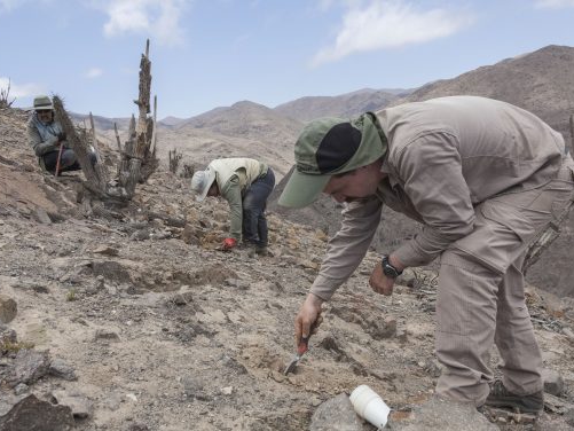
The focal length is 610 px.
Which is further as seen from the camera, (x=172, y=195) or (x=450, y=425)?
(x=172, y=195)

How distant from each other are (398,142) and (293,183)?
38 cm

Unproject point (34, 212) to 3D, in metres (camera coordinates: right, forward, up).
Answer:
(-2.06, 5.01, 0.02)

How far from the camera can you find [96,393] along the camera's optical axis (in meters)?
2.34

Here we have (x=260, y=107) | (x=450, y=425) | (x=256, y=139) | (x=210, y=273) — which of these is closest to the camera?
(x=450, y=425)

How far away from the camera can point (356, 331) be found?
406 centimetres

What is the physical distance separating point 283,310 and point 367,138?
6.96 feet

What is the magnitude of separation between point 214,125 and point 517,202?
51596 millimetres

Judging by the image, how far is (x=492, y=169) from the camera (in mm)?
2271

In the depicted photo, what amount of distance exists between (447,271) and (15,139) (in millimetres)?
8861

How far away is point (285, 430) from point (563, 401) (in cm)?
170

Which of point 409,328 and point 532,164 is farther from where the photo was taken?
point 409,328

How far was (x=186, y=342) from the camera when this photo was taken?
301 cm

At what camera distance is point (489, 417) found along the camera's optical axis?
2.60 metres

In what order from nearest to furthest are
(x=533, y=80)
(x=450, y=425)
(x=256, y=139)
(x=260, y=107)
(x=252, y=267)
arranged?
(x=450, y=425) < (x=252, y=267) < (x=533, y=80) < (x=256, y=139) < (x=260, y=107)

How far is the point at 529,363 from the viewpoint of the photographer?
2617 mm

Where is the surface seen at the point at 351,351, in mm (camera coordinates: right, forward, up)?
(377, 3607, -798)

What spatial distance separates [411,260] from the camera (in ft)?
7.66

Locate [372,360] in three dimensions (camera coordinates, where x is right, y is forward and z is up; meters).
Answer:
(0.51, 3.63, -0.86)

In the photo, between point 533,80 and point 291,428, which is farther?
point 533,80

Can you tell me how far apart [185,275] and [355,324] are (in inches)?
47.3

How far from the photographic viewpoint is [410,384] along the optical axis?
3.30 m

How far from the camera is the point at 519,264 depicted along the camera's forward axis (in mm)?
2498
